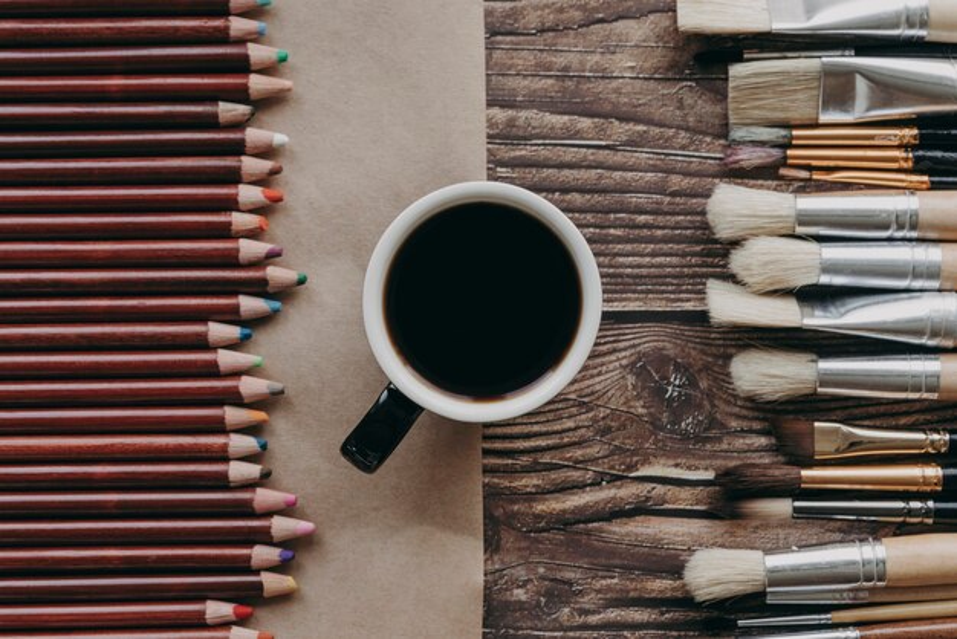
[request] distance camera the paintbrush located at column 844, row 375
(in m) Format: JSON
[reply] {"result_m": 0.613}
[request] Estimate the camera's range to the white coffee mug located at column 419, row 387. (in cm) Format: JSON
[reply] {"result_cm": 57.6}
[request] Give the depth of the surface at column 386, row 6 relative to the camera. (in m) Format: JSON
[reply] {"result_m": 0.621}
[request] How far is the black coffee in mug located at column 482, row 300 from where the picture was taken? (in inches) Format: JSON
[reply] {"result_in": 23.0}
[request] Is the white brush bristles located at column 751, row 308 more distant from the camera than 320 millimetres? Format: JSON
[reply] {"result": true}
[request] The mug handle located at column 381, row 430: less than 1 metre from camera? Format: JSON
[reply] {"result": true}
